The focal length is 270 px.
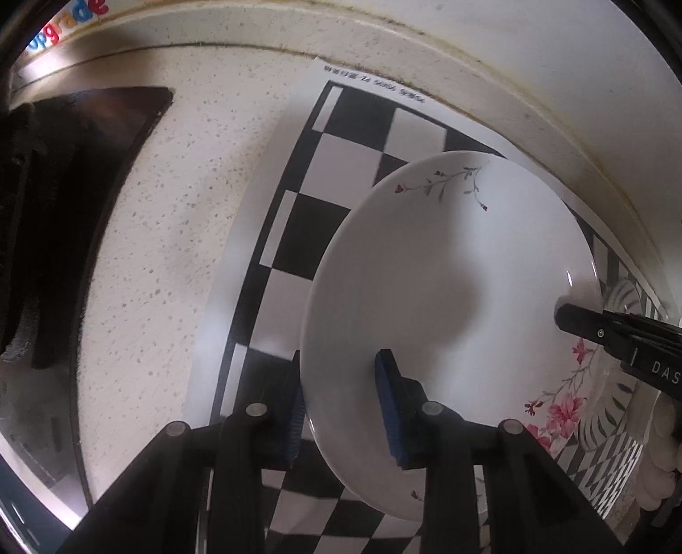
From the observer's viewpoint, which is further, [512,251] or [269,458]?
[512,251]

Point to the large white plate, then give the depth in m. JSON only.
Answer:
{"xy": [451, 304], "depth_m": 0.168}

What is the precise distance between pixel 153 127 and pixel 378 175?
0.215m

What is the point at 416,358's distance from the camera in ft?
0.518

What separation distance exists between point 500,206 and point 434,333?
9.3cm

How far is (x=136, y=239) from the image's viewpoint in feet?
0.580

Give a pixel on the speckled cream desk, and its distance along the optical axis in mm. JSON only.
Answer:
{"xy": [152, 259], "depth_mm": 179}

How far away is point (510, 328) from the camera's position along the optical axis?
0.173 m

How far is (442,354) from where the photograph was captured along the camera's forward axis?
6.64 inches

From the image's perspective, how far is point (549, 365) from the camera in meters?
0.154

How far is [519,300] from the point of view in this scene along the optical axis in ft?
0.556

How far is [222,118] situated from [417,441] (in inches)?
10.31

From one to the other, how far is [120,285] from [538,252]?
32.2cm

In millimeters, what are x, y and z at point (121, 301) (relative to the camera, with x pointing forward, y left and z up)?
(172, 183, -19)

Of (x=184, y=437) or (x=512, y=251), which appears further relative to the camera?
(x=512, y=251)

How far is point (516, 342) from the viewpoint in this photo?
172mm

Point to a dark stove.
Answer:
(72, 197)

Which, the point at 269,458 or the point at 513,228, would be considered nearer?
the point at 269,458

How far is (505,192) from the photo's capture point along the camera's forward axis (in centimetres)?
14.0

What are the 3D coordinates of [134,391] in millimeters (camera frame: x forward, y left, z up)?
(168, 179, -97)
